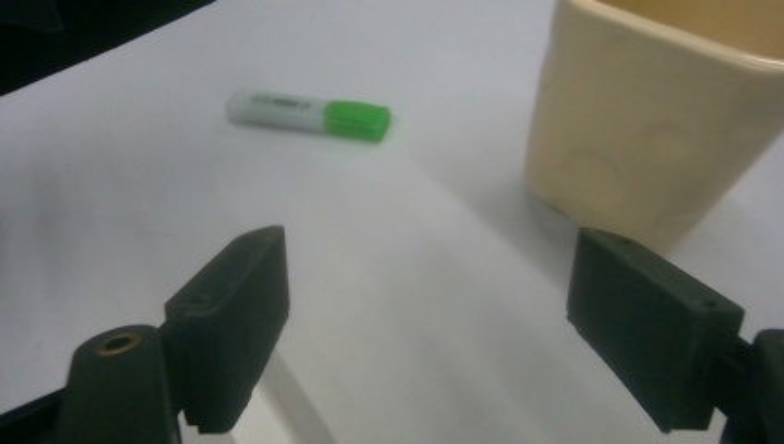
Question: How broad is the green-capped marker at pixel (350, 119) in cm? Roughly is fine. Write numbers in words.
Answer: two centimetres

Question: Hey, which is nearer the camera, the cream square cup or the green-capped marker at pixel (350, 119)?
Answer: the cream square cup

